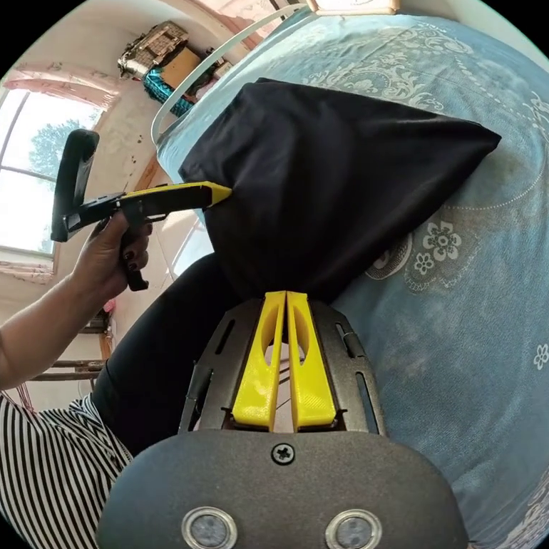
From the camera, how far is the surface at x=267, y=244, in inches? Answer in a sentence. The range from the camera to the surface at x=267, y=244 is 9.6 inches.
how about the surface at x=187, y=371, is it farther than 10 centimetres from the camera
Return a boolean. True
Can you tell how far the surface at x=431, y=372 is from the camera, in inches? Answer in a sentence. From the viewpoint of this photo, the surface at x=431, y=372 is 5.0 inches away.
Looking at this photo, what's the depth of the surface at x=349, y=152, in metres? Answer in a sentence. The distance from the camera to the surface at x=349, y=152 is 0.214 metres.
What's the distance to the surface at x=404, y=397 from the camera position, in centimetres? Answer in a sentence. The camera is separated from the surface at x=404, y=397 by 13.4 centimetres.
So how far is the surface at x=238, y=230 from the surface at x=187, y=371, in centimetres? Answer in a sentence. Taking depth into account, the surface at x=238, y=230 and the surface at x=187, y=371 are 21.7 centimetres apart.
